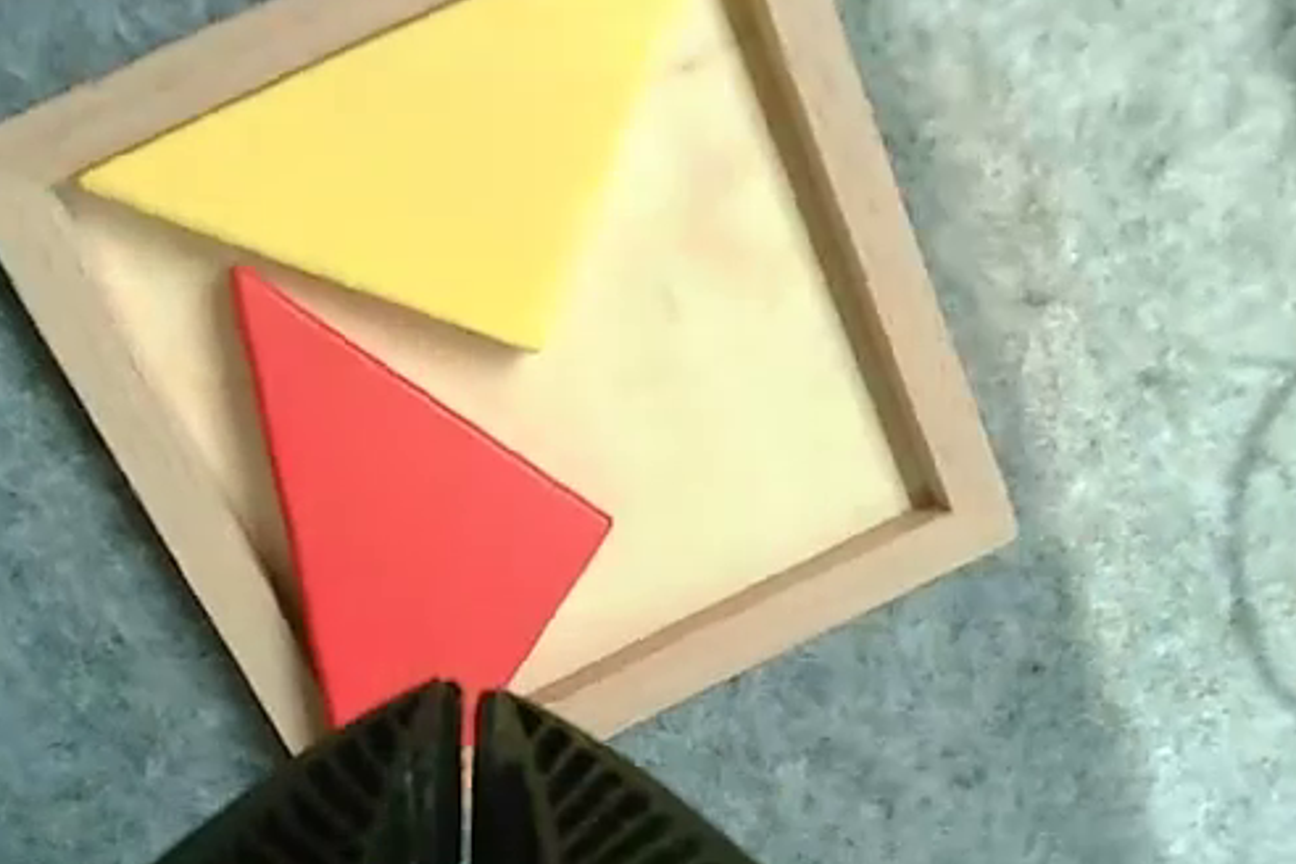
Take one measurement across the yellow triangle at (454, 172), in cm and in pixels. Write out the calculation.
True size ≈ 4.8 cm
Endpoints: (390, 29), (534, 349)
Apparent size = √((534 - 390)² + (349 - 29)²) = 351 px
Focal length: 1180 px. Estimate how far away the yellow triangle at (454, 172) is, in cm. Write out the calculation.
Distance from the camera = focal length · true size / apparent size = 1180 · 4.8 / 351 = 16.1 cm
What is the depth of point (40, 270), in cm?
16.3
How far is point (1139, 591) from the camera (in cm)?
21.0
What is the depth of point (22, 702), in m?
0.186
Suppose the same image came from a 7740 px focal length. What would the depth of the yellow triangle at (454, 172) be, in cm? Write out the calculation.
Distance from the camera = focal length · true size / apparent size = 7740 · 4.8 / 351 = 105.8 cm
